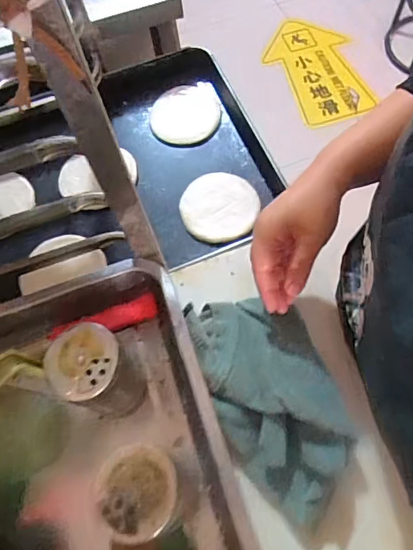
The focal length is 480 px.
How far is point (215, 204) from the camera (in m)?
0.711
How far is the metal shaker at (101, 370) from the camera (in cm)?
43.3
